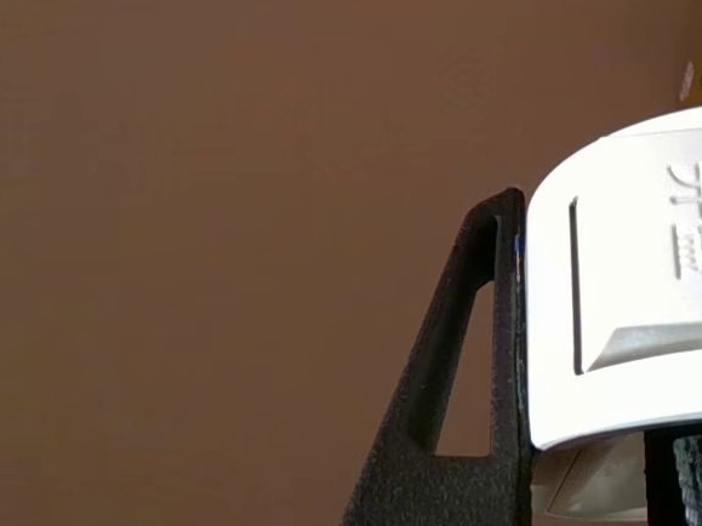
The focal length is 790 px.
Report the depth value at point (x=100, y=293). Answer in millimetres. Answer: It's roughly 540 millimetres from the lens.
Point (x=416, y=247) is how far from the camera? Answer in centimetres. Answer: Roughly 53.4 centimetres.
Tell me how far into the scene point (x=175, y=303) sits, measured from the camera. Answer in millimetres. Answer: That's 541 millimetres.
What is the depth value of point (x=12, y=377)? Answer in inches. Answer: Around 21.7 inches.
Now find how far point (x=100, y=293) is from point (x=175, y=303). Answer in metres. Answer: It's about 0.045 metres.
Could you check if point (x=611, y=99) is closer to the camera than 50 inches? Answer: yes
